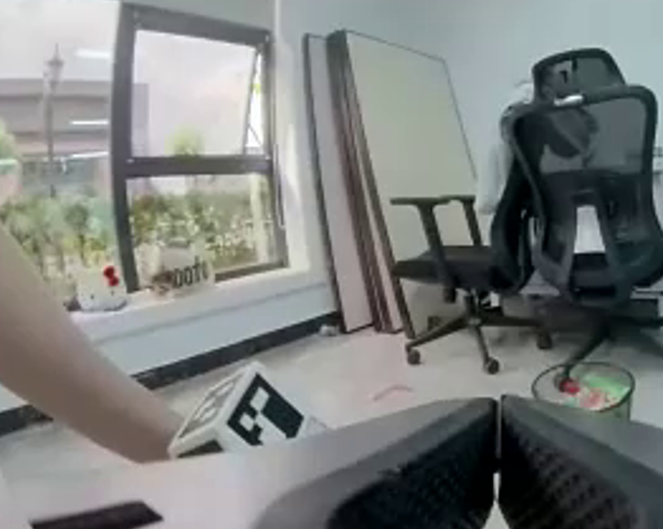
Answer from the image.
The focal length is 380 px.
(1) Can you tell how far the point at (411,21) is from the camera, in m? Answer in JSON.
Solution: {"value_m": 2.778}
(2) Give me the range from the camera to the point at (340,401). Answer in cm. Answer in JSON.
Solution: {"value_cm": 160.9}
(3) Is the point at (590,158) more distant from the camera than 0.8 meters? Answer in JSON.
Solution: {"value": true}
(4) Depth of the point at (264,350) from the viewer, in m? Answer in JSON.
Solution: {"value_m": 2.382}
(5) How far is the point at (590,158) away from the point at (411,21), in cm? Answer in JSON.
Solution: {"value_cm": 242.6}
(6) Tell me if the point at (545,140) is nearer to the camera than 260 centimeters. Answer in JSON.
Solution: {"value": true}
